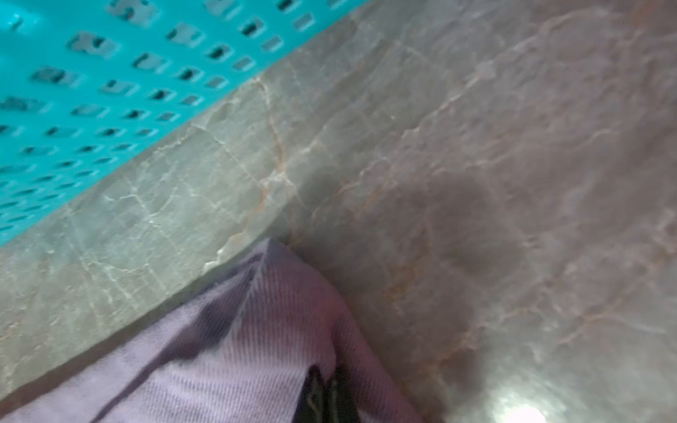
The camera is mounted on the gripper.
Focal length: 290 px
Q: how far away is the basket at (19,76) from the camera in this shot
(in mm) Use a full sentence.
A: From where the picture was taken, the basket at (19,76) is about 49 mm away.
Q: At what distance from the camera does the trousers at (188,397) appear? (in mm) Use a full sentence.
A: From where the picture was taken, the trousers at (188,397) is about 118 mm away.
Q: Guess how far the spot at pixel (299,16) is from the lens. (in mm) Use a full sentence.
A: Relative to the camera, the spot at pixel (299,16) sits at a depth of 81 mm.
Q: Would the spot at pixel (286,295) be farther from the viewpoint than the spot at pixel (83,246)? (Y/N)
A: N
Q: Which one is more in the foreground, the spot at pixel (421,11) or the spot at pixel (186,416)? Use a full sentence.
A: Of the spot at pixel (421,11) and the spot at pixel (186,416), the shallower in depth is the spot at pixel (421,11).
